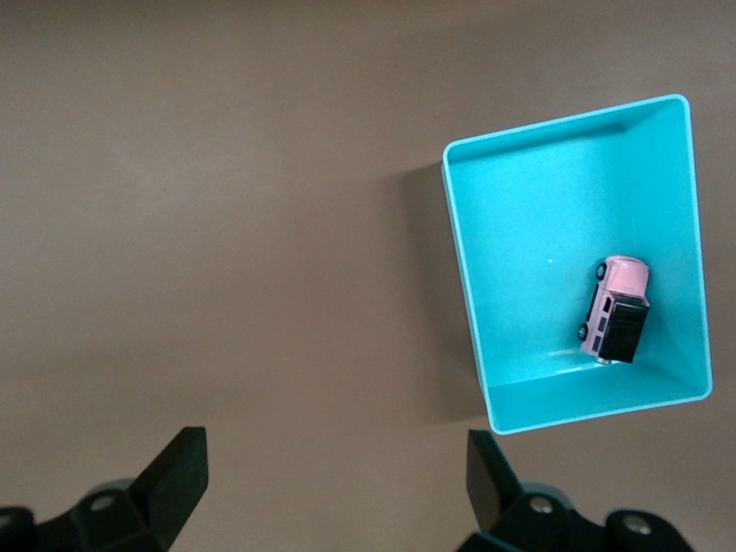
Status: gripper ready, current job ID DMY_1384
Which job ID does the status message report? The status message reports job ID DMY_1384.
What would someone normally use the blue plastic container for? Storing or holding small items
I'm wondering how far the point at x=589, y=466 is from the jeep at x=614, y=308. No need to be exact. 0.24 meters.
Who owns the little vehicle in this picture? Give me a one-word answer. Unknown
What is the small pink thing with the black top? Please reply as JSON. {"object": "toy car"}
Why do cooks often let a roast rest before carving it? So it keeps its juices
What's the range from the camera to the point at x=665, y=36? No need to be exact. 0.51 meters.
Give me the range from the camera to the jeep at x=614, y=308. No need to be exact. 0.51 meters.
